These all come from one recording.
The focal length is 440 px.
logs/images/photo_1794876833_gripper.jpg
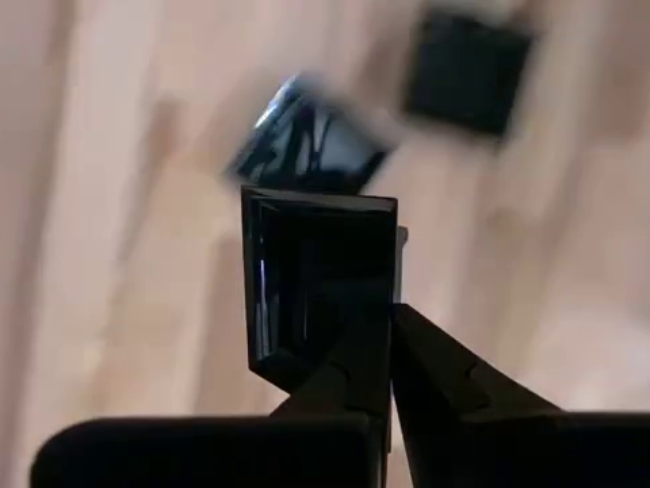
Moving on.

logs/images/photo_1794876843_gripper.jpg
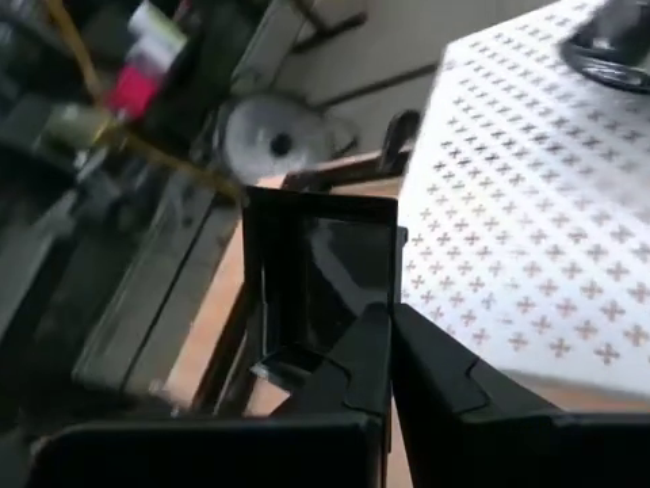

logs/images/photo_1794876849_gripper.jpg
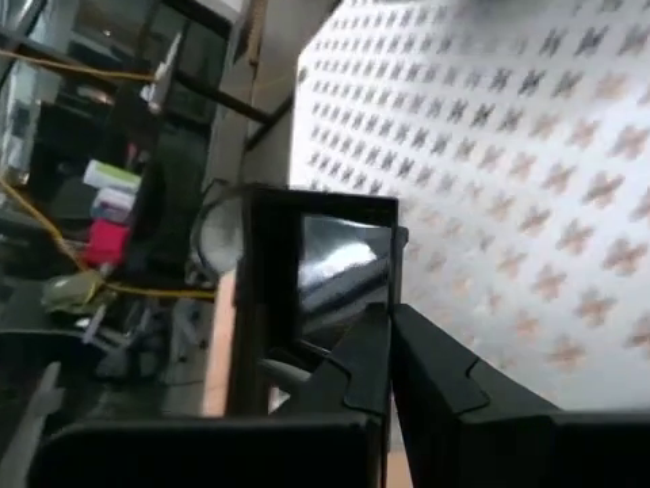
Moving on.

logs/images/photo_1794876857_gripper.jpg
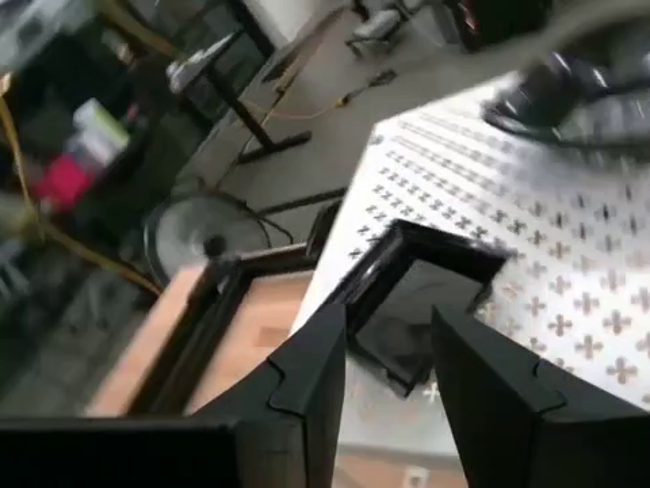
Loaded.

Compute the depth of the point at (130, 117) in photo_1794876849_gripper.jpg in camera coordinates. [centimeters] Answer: 247.9
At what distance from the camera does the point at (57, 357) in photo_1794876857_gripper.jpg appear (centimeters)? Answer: 283.2
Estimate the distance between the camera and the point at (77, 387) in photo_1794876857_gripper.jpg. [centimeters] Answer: 242.6
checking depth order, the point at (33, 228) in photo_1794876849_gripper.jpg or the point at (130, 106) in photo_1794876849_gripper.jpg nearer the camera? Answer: point at (130, 106) in photo_1794876849_gripper.jpg
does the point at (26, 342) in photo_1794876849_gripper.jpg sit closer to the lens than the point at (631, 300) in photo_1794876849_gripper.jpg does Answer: nope
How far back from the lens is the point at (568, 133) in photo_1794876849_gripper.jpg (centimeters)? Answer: 10.1
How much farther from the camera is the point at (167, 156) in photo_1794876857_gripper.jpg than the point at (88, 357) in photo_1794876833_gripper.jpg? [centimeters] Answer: 336.6
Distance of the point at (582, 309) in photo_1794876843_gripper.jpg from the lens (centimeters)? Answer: 15.8
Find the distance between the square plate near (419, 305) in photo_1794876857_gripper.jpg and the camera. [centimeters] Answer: 16.9
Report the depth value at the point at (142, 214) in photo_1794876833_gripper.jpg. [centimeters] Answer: 24.0
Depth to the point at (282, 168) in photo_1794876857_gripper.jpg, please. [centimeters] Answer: 288.9
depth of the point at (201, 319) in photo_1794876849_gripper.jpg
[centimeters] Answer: 303.7
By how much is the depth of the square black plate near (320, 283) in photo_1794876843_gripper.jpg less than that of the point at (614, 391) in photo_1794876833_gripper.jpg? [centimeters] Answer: 12.3
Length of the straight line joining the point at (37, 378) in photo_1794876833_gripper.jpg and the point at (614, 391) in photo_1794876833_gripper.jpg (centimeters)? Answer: 33.1
